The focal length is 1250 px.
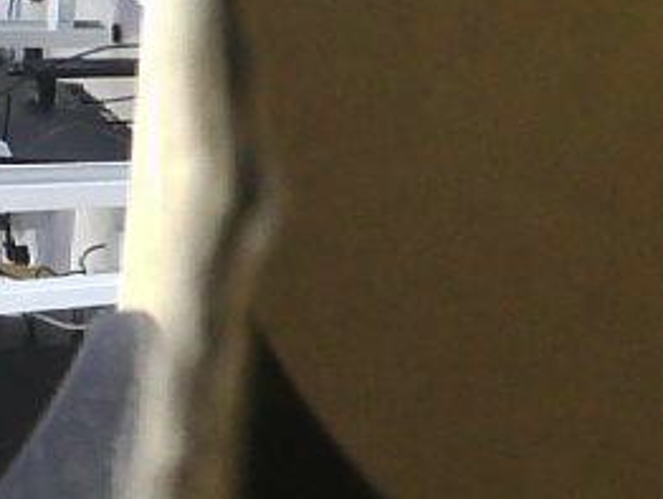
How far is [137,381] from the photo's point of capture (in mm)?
101

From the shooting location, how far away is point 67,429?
0.306 feet

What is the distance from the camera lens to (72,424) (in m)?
0.095

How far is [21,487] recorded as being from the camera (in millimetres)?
86
